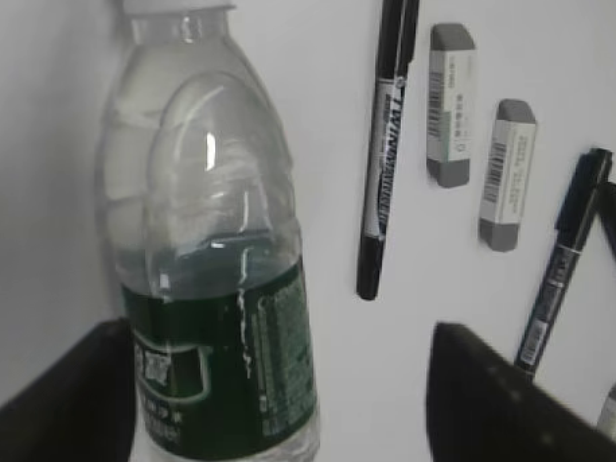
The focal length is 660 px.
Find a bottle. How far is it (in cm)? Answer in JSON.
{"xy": [199, 204], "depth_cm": 18.7}
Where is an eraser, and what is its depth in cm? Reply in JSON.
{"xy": [449, 74], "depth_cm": 26.0}
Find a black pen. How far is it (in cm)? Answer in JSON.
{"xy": [398, 20], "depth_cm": 24.8}
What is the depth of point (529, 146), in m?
0.287
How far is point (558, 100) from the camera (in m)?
0.301
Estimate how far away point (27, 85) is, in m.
0.205
